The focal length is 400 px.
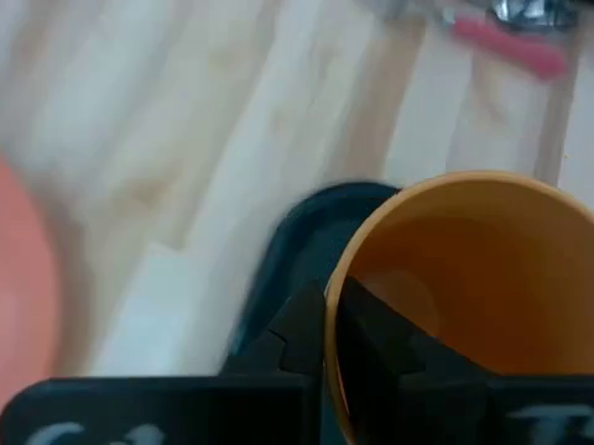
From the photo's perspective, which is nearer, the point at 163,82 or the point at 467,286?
the point at 467,286

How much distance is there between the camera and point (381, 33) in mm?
322

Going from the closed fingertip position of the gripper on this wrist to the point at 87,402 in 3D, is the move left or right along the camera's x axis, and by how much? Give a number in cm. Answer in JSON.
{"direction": "left", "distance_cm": 2.7}

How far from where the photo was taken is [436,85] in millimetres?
315

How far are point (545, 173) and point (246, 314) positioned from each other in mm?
246

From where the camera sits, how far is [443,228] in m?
0.131

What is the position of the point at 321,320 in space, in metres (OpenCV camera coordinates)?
(0.005, 0.019, 0.079)

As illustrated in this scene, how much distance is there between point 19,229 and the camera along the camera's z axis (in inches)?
9.38

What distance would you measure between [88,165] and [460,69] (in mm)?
290

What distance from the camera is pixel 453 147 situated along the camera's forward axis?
30.3cm

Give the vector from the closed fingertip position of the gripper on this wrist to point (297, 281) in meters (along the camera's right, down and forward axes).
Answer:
(-0.008, 0.018, 0.154)

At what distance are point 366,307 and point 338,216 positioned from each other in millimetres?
190

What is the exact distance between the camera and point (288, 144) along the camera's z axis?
29.0 cm

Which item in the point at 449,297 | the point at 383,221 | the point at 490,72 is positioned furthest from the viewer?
the point at 490,72

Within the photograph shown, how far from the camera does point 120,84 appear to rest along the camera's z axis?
0.287m

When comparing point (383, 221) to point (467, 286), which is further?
point (467, 286)

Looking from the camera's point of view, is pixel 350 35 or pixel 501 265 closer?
pixel 501 265

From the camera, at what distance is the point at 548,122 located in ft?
1.042

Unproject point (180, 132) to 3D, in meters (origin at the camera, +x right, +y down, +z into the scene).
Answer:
(-0.083, -0.063, 0.283)

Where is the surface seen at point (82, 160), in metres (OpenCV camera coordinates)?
(-0.147, -0.043, 0.271)

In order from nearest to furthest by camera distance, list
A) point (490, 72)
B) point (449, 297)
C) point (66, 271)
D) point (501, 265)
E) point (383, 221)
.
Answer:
point (383, 221), point (501, 265), point (449, 297), point (66, 271), point (490, 72)

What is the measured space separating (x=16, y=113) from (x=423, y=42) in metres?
0.309

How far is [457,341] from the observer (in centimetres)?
15.1

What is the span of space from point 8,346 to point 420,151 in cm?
30.2

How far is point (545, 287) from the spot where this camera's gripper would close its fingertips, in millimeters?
68

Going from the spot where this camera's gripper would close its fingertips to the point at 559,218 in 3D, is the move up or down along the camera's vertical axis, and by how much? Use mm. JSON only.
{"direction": "up", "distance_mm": 21}

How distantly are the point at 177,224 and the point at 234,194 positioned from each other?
1.70 inches
